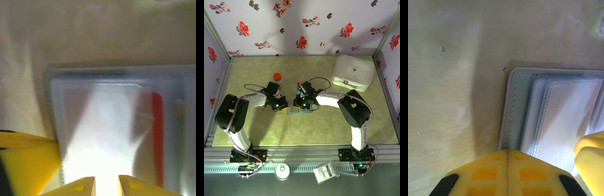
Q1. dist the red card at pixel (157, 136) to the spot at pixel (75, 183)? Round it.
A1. 4 cm.

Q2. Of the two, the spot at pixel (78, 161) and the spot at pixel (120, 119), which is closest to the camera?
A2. The spot at pixel (120, 119).

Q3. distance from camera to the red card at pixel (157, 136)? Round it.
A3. 8 cm.

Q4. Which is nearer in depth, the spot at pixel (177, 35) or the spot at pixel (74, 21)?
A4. The spot at pixel (177, 35).

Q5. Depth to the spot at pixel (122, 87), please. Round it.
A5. 9 cm.

